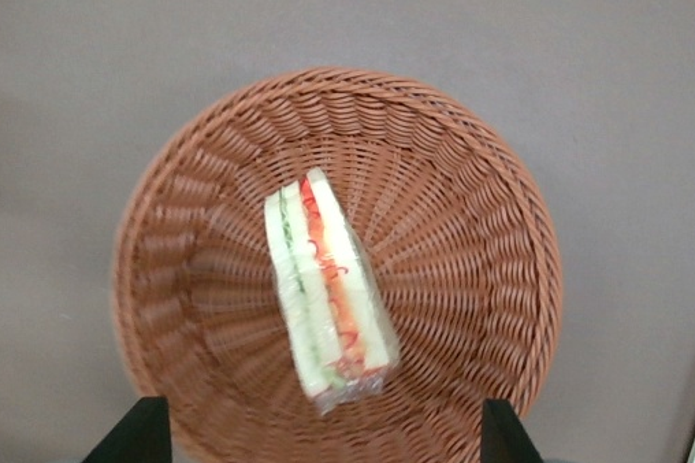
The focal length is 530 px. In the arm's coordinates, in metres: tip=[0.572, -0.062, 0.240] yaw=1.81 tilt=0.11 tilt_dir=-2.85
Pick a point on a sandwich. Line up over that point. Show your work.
Sandwich: pixel (326, 291)
Where the gripper would land: (346, 322)
Error right in the picture ≈ -0.012 m
Error up in the picture ≈ 0.015 m
Picture right, in the arm's axes = (cos(yaw), sin(yaw)) = (cos(1.81), sin(1.81)) = (-0.237, 0.972)
Picture up, in the arm's axes = (-sin(yaw), cos(yaw)) = (-0.972, -0.237)
Move = error right × picture right + error up × picture up = -0.012 × (-0.237, 0.972) + 0.015 × (-0.972, -0.237) = (-0.012, -0.015) m
New position = tip + move = (0.572, -0.062) + (-0.012, -0.015) = (0.560, -0.077) m
Distance to move = √((-0.012)² + (-0.015)²) = 0.019 m
Already lined up (within 0.02 m)? 0.019 < 0.02, so yes
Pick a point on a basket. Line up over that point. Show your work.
Basket: pixel (487, 258)
Where the gripper would land: (346, 322)
Error right in the picture ≈ 0.098 m
Error up in the picture ≈ 0.022 m
Picture right, in the arm's axes = (cos(yaw), sin(yaw)) = (cos(1.81), sin(1.81)) = (-0.237, 0.972)
Picture up, in the arm's axes = (-sin(yaw), cos(yaw)) = (-0.972, -0.237)
Move = error right × picture right + error up × picture up = 0.098 × (-0.237, 0.972) + 0.022 × (-0.972, -0.237) = (-0.045, 0.090) m
New position = tip + move = (0.572, -0.062) + (-0.045, 0.090) = (0.527, 0.028) m
Distance to move = √((-0.045)² + 0.090²) = 0.101 m
Already lined up (within 0.02 m)? 0.101 ≥ 0.02, so no
